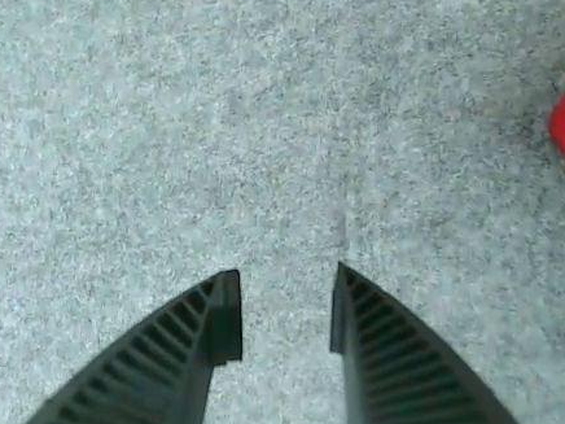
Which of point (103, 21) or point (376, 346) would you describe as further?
point (103, 21)

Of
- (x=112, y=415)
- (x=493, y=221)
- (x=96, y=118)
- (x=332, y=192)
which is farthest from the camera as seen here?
(x=96, y=118)

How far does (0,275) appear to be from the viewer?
1.169ft

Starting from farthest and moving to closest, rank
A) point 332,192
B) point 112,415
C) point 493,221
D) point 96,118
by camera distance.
point 96,118
point 332,192
point 493,221
point 112,415

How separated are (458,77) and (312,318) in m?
0.130

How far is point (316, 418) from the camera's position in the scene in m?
0.280

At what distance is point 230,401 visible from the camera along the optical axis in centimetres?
29.7

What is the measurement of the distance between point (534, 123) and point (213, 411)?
205mm

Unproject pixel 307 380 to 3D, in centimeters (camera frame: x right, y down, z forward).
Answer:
(1.2, 8.0, 28.2)

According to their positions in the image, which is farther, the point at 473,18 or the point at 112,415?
the point at 473,18

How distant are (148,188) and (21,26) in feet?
0.467

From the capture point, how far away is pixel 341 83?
0.281m

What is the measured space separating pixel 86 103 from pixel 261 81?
112 mm

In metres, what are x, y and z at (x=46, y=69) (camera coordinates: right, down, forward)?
(-0.144, -0.087, 0.351)

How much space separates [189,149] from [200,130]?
0.012 metres

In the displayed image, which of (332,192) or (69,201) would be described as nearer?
(332,192)

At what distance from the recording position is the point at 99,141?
1.093 feet

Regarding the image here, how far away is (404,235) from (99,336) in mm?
179

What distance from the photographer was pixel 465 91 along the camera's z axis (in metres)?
0.260

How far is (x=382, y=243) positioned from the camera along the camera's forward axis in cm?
27.2

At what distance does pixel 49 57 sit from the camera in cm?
35.0

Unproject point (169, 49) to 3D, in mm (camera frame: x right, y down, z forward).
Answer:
(-63, -90, 319)

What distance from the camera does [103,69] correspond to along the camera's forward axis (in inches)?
13.19
